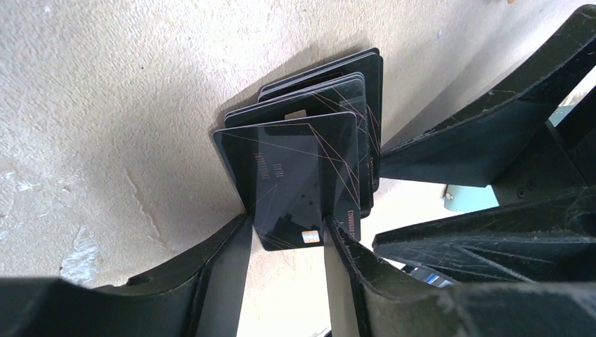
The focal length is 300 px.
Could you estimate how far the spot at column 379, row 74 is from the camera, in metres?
About 0.130 metres.
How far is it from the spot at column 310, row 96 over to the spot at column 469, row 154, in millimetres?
About 103 millimetres.
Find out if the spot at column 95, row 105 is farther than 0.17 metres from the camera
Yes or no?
No.
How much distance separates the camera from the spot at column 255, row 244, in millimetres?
About 165 millimetres.
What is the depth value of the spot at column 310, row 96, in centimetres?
About 11.2 centimetres.
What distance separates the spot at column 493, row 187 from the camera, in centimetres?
About 18.4 centimetres.
